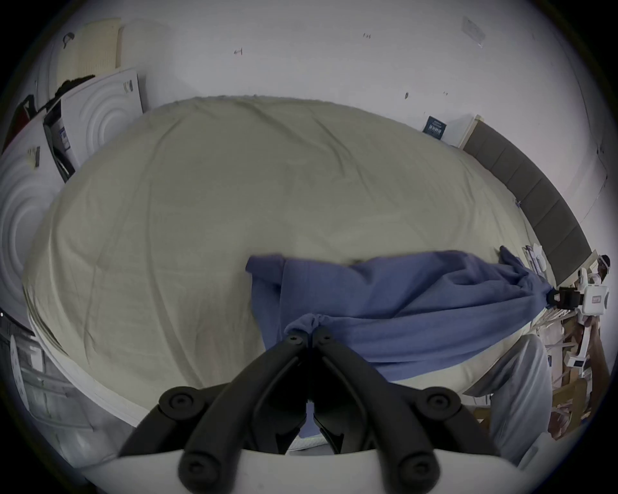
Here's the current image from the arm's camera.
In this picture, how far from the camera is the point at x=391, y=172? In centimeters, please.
33.4
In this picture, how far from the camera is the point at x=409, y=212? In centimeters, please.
26.6
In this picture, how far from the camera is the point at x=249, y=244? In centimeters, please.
18.5
